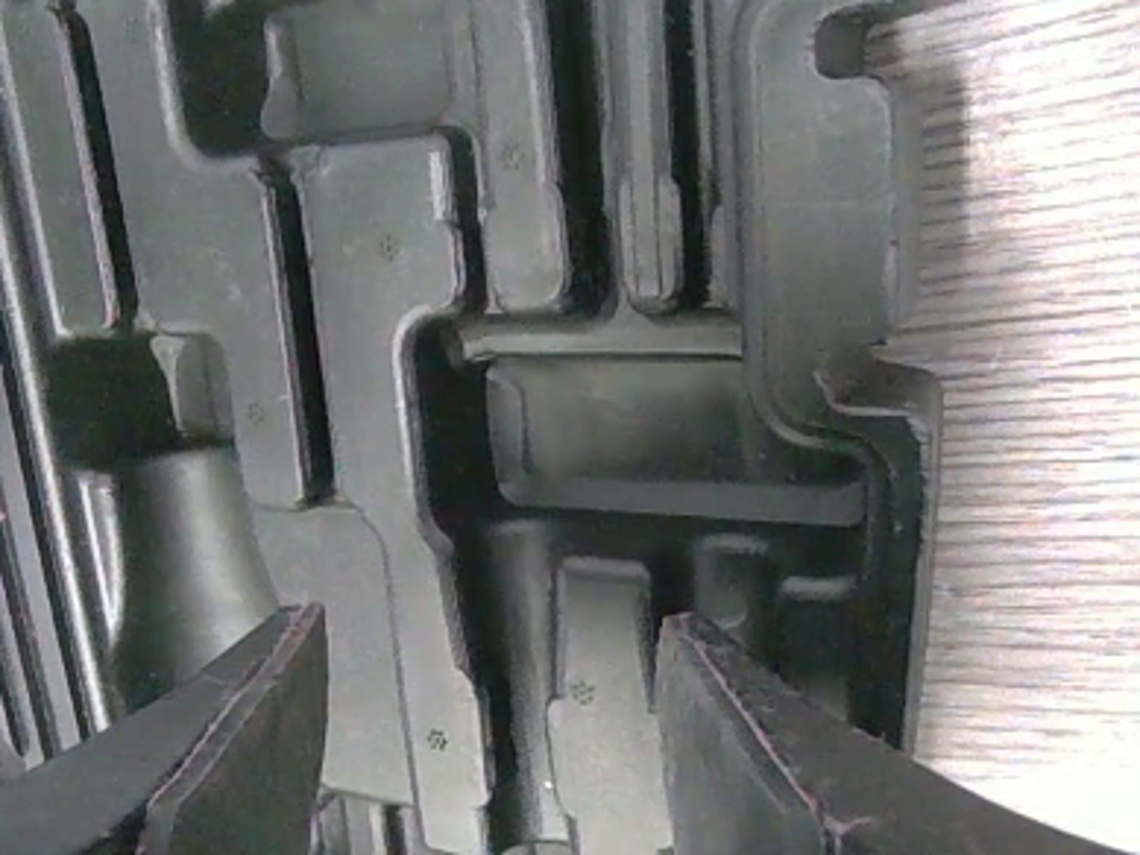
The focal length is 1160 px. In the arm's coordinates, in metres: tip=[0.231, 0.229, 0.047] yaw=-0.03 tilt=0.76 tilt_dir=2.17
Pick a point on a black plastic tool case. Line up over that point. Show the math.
Black plastic tool case: pixel (159, 209)
Where the gripper would land: (542, 599)
Gap right in the image ≈ -0.062 m
Gap up in the image ≈ 0.052 m
Image right, in the arm's axes = (cos(yaw), sin(yaw)) = (cos(-0.03), sin(-0.03)) = (1.000, -0.030)
Image up, in the arm's axes = (-sin(yaw), cos(yaw)) = (0.030, 1.000)
Move = gap right × image right + gap up × image up = -0.062 × (1.000, -0.030) + 0.052 × (0.030, 1.000) = (-0.060, 0.054) m
Goal = tip + move = (0.231, 0.229) + (-0.060, 0.054) = (0.171, 0.283) m
Length of the move = √((-0.060)² + 0.054²) = 0.081 m
Already lined up (within 0.02 m)? 0.081 ≥ 0.02, so no
